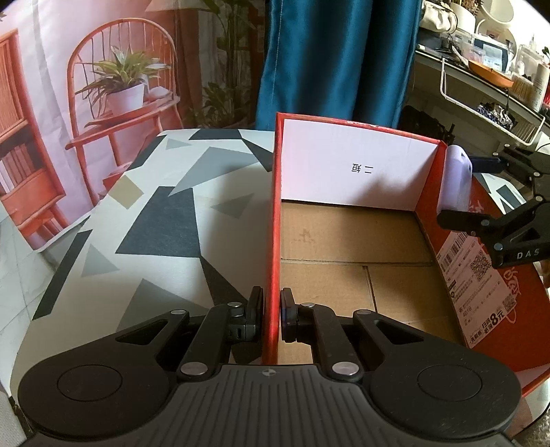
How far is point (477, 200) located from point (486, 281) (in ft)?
0.288

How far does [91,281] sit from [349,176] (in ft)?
1.126

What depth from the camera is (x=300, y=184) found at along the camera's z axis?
1.059 feet

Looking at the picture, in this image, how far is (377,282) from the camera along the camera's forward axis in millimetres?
264

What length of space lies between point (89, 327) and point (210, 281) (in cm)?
14.5

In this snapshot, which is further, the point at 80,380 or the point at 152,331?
the point at 152,331

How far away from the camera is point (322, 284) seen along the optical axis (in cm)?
26.2

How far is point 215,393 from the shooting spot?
0.165 feet

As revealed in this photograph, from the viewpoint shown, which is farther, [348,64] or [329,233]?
[348,64]

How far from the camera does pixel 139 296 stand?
23.8 centimetres

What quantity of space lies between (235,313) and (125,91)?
872 mm

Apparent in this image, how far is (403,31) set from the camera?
362 millimetres

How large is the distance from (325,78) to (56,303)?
0.574 meters

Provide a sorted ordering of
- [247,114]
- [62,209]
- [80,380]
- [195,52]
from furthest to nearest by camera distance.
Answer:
[247,114] → [195,52] → [62,209] → [80,380]

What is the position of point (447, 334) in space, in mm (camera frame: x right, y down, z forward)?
(187, 109, 212)

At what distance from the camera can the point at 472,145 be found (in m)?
0.919

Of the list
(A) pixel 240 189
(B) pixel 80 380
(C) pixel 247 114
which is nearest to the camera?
(B) pixel 80 380

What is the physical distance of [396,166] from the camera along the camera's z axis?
0.301 metres

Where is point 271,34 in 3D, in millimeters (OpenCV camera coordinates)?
(-2, -352, 356)

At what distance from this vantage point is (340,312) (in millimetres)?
240

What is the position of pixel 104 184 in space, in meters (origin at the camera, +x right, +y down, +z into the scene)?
(-0.595, -0.172, 0.758)

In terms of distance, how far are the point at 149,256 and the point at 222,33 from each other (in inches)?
39.26
